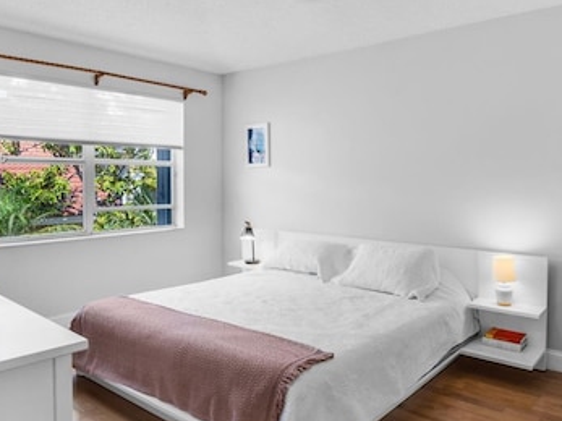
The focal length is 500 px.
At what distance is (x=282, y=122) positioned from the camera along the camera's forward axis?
486 cm

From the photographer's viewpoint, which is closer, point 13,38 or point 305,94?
point 13,38

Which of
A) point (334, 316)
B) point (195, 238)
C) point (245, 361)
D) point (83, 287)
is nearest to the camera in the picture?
point (245, 361)

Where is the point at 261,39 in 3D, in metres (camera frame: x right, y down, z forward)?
(-0.16, -1.42, 4.00)

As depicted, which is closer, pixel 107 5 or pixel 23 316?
pixel 23 316

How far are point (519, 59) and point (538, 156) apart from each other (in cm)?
70

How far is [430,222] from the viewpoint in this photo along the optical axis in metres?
3.89

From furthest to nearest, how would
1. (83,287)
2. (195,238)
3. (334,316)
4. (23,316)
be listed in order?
(195,238) > (83,287) > (334,316) > (23,316)

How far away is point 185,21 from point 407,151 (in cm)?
199

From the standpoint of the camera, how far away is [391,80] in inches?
158

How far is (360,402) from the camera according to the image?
237 cm

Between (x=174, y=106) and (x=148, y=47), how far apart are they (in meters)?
0.76

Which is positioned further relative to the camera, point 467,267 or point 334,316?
point 467,267

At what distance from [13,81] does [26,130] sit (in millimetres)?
381

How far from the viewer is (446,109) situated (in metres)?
3.72

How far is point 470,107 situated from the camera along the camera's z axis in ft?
11.8

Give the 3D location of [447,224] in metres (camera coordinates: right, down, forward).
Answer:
(1.30, 0.10, 3.79)

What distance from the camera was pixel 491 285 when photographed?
11.4 feet

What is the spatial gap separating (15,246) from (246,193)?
2135 millimetres

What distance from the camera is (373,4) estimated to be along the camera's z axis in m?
3.14

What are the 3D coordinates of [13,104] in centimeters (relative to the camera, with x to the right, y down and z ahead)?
(-204, -83, 391)

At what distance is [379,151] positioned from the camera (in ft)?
13.6

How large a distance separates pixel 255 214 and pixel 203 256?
2.31ft
